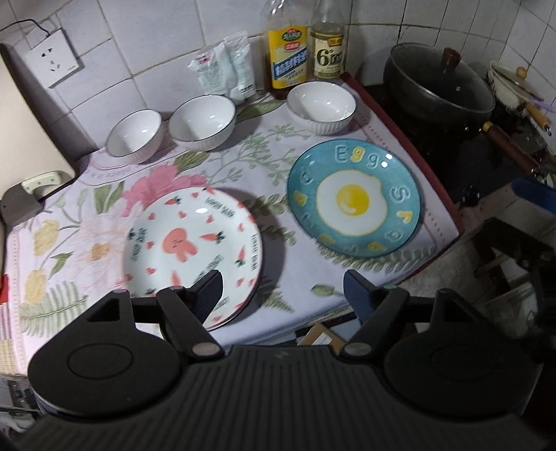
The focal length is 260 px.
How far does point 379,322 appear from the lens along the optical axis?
7.3cm

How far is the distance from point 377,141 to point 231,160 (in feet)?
0.855

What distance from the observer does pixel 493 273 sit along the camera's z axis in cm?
101.1

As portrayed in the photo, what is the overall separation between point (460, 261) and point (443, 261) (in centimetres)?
11.1

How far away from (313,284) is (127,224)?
0.312m

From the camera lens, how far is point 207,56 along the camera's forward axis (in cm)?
38.3

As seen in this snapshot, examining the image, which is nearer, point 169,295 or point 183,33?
point 169,295

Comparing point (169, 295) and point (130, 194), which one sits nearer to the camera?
point (169, 295)

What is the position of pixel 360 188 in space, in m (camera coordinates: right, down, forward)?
(0.121, -0.040, 0.388)

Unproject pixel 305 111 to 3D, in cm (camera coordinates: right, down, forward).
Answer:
(4.6, -18.9, 45.3)

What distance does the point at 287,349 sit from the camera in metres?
0.061

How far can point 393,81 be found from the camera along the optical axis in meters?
0.423

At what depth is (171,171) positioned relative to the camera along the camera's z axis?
426 mm

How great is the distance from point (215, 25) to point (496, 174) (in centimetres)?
71.3

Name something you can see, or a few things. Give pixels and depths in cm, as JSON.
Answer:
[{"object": "bunny plate", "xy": [193, 250], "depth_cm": 34.3}, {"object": "white pouch", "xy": [226, 71], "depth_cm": 41.6}, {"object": "floral cloth", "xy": [104, 215], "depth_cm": 39.4}, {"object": "blue egg plate", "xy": [353, 198], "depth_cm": 38.0}, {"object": "black pot", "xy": [438, 87], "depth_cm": 39.4}, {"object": "tabletop", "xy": [365, 115], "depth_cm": 47.2}]

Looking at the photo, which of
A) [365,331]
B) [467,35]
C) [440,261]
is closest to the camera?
[365,331]

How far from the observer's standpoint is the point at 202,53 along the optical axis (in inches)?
14.84

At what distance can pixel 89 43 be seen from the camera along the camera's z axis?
0.272 metres
